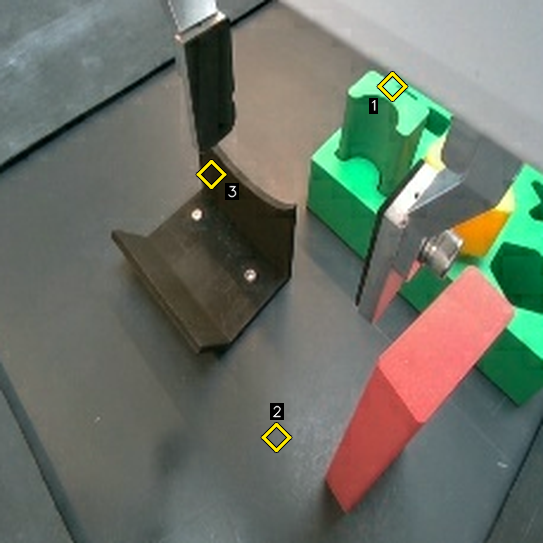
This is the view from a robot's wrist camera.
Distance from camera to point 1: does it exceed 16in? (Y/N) N.
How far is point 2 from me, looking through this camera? 11in.
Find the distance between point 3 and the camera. 14in.
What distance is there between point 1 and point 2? 9in.
